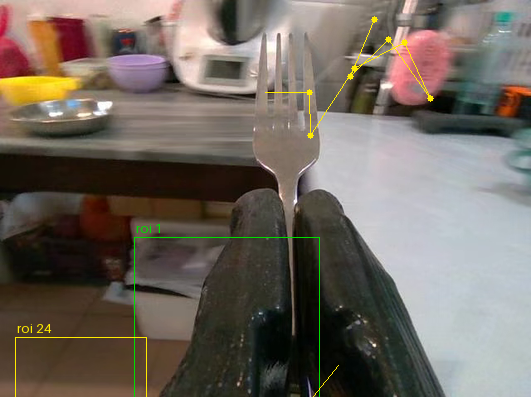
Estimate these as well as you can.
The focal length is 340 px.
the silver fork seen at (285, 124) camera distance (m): 0.127
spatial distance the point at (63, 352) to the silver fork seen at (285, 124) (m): 1.148
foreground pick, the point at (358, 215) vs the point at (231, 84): point at (358, 215)
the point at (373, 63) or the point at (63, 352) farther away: point at (63, 352)
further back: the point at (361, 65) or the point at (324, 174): point at (361, 65)
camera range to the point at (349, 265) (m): 0.063
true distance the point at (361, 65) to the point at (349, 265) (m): 0.921
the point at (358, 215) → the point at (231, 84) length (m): 0.593
